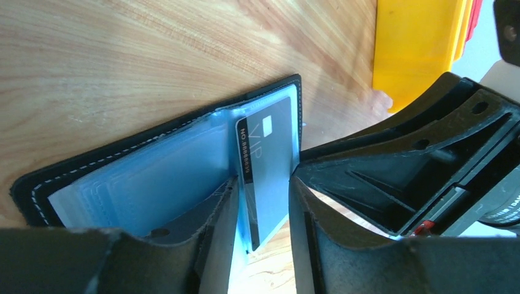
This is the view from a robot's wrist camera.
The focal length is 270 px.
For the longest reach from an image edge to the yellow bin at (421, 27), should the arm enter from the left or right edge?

left

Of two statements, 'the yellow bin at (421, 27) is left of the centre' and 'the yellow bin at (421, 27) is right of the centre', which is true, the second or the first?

the second

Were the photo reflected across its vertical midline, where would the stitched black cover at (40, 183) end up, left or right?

right

